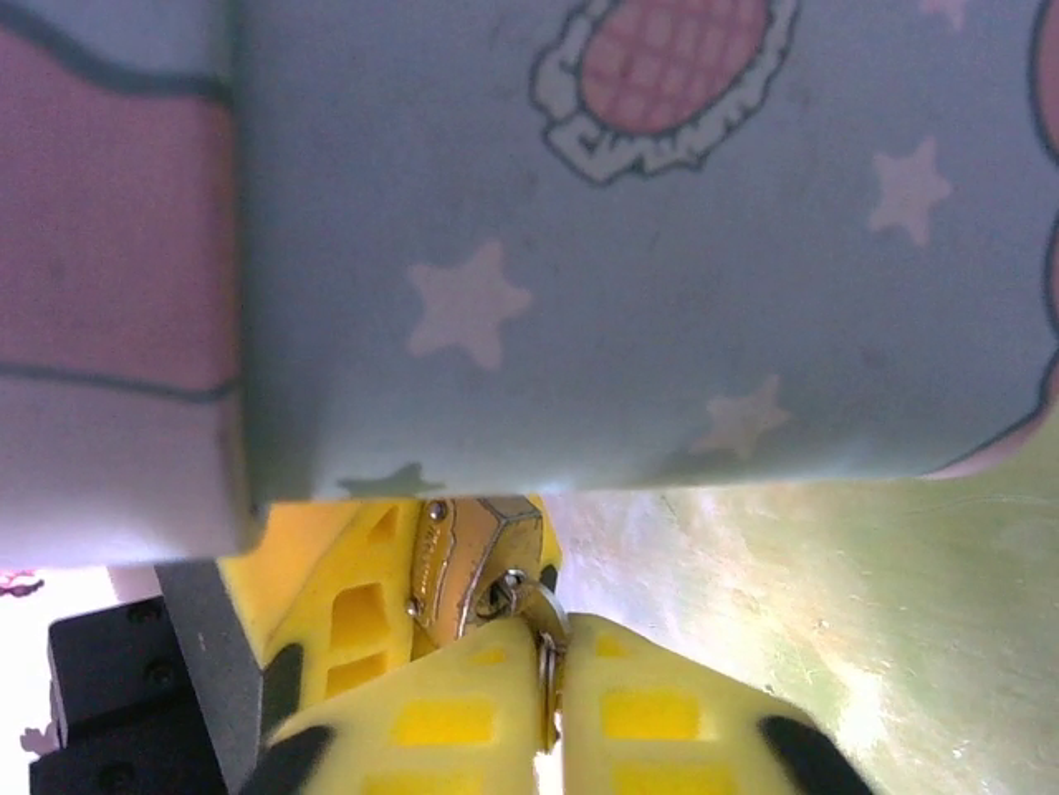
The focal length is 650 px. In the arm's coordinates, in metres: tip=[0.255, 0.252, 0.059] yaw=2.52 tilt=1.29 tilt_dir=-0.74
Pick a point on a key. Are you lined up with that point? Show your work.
Key: pixel (545, 658)
Where the gripper would land if lowered straight down: (823, 587)
Gap right in the image ≈ 0.012 m, ignoring height (the point only appears left of the landing spot because of the viewpoint)
Gap up in the image ≈ 0.010 m, ignoring height (the point only appears below the landing spot because of the viewpoint)
Image right, in the arm's axes = (cos(yaw), sin(yaw)) = (cos(2.52), sin(2.52)) = (-0.813, 0.582)
Image up, in the arm's axes = (-sin(yaw), cos(yaw)) = (-0.582, -0.813)
Move = gap right * image right + gap up * image up = 0.012 * (-0.813, 0.582) + 0.010 * (-0.582, -0.813) = (-0.016, -0.001) m
New position = tip + move = (0.255, 0.252) + (-0.016, -0.001) = (0.239, 0.251) m
Length of the move = sqrt((-0.016)^2 + (-0.001)^2) = 0.016 m
Lined up (within 0.02 m)? 0.016 < 0.02, so yes
